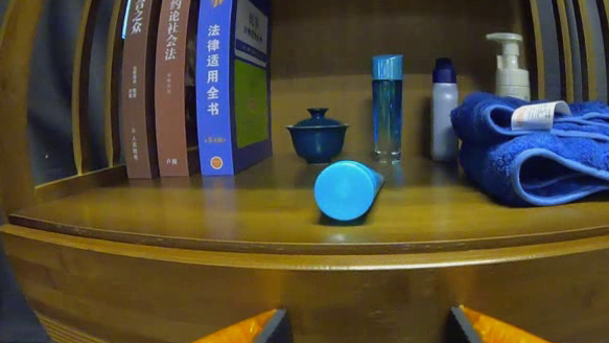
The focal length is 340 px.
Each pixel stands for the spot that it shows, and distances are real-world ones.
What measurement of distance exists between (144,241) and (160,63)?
257 millimetres

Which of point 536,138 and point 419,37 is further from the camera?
point 419,37

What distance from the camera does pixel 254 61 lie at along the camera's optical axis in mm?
414

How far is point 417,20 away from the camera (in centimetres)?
44.0

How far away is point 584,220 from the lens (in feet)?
0.443

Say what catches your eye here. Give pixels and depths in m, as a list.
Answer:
- lidded cup (318, 136): 0.382 m
- wooden cabinet (364, 293): 0.133 m
- bench (238, 213): 0.205 m
- blue cylinder (348, 189): 0.173 m
- folded blue towel (562, 156): 0.161 m

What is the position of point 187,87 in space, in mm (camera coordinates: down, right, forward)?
(-102, -129, 345)

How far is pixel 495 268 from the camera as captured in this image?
121mm

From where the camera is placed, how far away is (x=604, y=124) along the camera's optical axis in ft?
0.567

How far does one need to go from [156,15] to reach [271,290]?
35.5cm

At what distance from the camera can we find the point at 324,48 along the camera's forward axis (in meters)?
0.473

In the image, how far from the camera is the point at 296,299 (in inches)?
5.46

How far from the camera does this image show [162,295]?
0.153 metres

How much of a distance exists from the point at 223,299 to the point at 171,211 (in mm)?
90

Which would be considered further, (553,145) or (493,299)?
(553,145)

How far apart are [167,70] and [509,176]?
0.341 m

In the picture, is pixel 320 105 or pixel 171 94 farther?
pixel 320 105

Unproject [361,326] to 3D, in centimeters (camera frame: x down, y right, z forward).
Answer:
(7.9, 2.3, 13.6)
